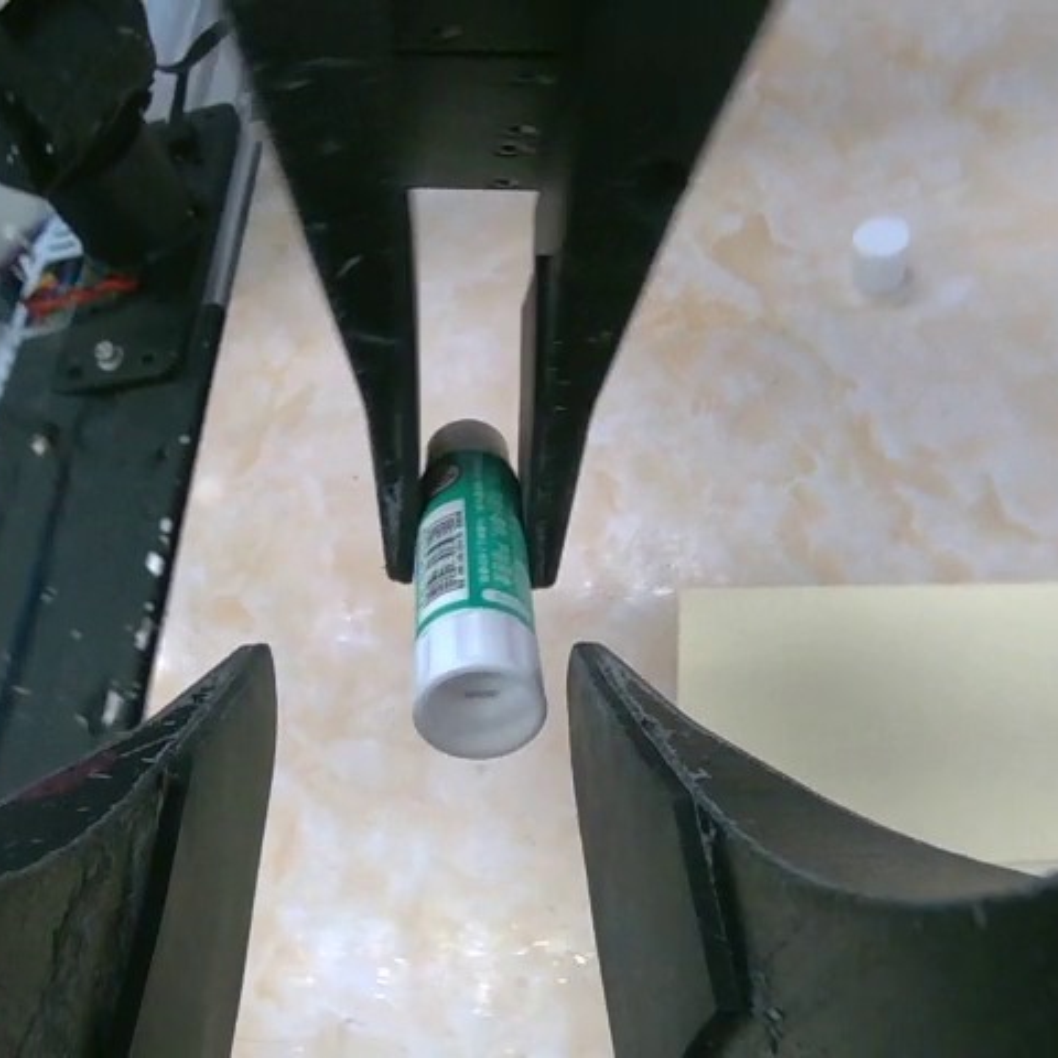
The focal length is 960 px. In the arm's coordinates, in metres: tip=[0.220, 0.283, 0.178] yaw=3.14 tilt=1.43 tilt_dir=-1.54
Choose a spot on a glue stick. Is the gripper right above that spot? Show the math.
Glue stick: pixel (477, 633)
Where the gripper would land: (422, 666)
Offset right in the picture ≈ 0.010 m
Offset up in the picture ≈ 0.001 m
Picture right, in the arm's axes = (cos(yaw), sin(yaw)) = (cos(3.14), sin(3.14)) = (-1.000, 0.002)
Picture up, in the arm's axes = (-sin(yaw), cos(yaw)) = (-0.002, -1.000)
Move = offset right * picture right + offset up * picture up = 0.010 * (-1.000, 0.002) + 0.001 * (-0.002, -1.000) = (-0.010, -0.001) m
New position = tip + move = (0.220, 0.283) + (-0.010, -0.001) = (0.210, 0.282) m
Length of the move = sqrt((-0.010)^2 + (-0.001)^2) = 0.010 m
Lined up (within 0.02 m)? 0.010 < 0.02, so yes
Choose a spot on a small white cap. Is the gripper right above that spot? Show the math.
Small white cap: pixel (878, 243)
Where the gripper would land: (422, 666)
Offset right in the picture ≈ 0.133 m
Offset up in the picture ≈ 0.213 m
Picture right, in the arm's axes = (cos(yaw), sin(yaw)) = (cos(3.14), sin(3.14)) = (-1.000, 0.002)
Picture up, in the arm's axes = (-sin(yaw), cos(yaw)) = (-0.002, -1.000)
Move = offset right * picture right + offset up * picture up = 0.133 * (-1.000, 0.002) + 0.213 * (-0.002, -1.000) = (-0.133, -0.213) m
New position = tip + move = (0.220, 0.283) + (-0.133, -0.213) = (0.087, 0.070) m
Length of the move = sqrt((-0.133)^2 + (-0.213)^2) = 0.251 m
Lined up (within 0.02 m)? 0.251 >= 0.02, so no
